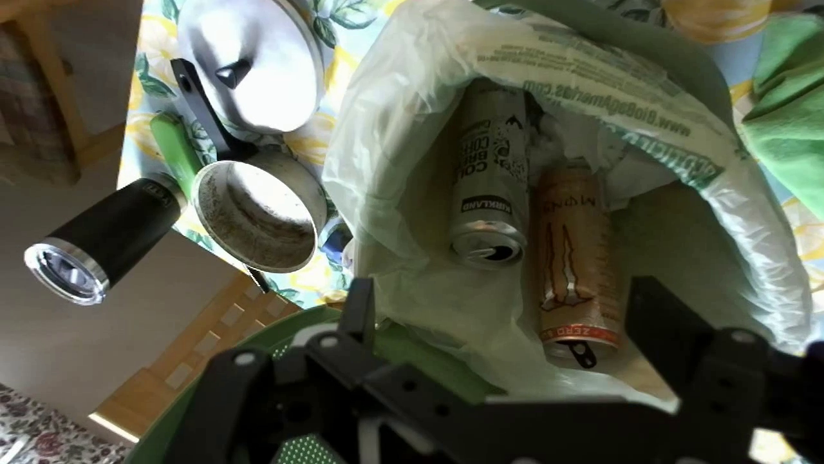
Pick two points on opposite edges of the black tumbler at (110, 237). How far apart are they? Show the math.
Physical size ≈ 8.6 cm
Edges: (91, 207), (131, 268)
Size in the image = √((131 − 91)² + (268 − 207)²) = 73 px
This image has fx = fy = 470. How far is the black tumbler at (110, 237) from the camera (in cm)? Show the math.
Depth = focal length × physical size ÷ size in the image = 470 × 8.6 ÷ 73 = 55.4 cm
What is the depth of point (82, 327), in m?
1.296
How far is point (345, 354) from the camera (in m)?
0.110
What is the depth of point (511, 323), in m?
0.321
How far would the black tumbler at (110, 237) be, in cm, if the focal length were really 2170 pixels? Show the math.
Depth = focal length × physical size ÷ size in the image = 2170 × 8.6 ÷ 73 = 255.6 cm
